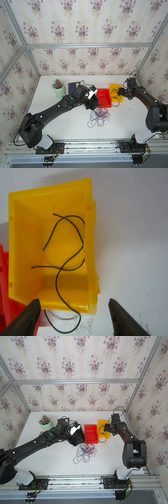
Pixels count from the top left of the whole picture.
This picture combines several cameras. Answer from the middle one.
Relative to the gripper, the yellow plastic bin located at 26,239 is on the left.
